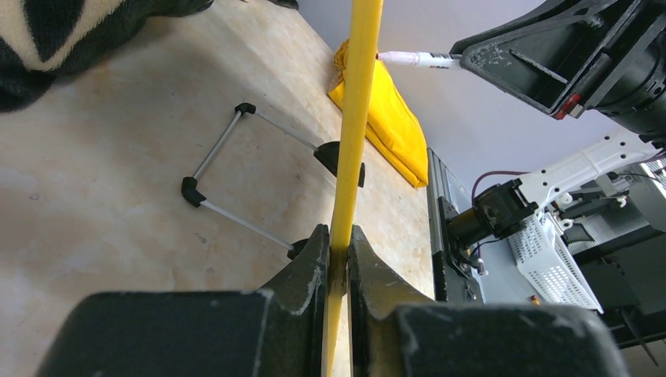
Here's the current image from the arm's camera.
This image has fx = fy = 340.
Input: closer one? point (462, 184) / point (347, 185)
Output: Point (347, 185) is closest.
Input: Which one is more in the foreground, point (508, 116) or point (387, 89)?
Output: That would be point (387, 89).
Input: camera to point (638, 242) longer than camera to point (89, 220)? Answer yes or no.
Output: yes
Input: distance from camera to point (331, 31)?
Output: Estimated at 78.3 centimetres.
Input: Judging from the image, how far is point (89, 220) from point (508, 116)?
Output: Close to 86.3 centimetres.
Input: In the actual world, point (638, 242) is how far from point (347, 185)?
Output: Roughly 563.7 centimetres.
